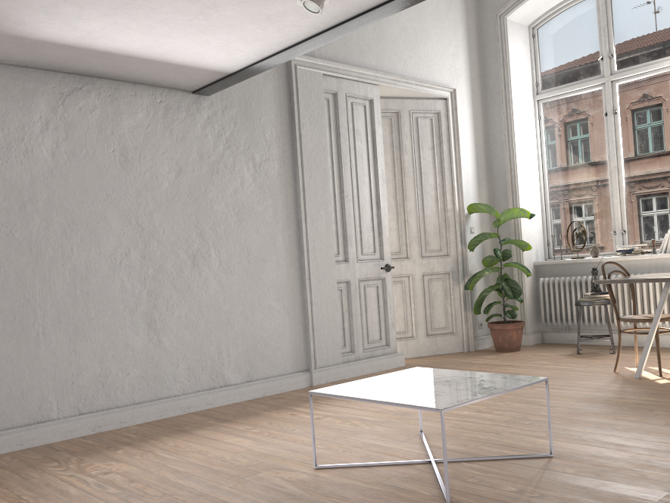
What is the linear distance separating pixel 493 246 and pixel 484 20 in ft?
8.69

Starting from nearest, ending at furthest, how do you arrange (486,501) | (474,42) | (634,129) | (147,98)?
1. (486,501)
2. (147,98)
3. (634,129)
4. (474,42)

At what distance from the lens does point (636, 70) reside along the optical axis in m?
7.16

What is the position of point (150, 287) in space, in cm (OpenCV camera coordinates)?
(-136, 26, 489)

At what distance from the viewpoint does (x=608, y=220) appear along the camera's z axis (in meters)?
7.46

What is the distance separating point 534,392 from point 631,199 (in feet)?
10.8

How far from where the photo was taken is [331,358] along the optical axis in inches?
239

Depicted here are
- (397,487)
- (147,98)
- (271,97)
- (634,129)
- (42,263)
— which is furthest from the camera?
(634,129)

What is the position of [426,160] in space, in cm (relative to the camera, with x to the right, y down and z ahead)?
(100, -100, 740)

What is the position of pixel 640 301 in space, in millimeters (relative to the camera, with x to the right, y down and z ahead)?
(3075, 501, 6827)

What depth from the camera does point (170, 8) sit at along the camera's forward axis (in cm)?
362

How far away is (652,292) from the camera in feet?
22.1

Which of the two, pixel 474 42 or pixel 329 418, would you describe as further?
pixel 474 42

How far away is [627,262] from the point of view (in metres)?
7.09

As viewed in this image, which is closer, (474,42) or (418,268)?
(418,268)

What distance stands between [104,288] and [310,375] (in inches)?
79.4

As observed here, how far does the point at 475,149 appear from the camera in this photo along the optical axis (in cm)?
780

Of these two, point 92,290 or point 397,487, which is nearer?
point 397,487

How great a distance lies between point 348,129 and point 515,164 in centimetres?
232

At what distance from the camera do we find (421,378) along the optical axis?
11.7 ft

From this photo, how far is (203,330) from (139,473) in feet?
5.84

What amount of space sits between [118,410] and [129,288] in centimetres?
86

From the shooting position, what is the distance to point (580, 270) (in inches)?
294
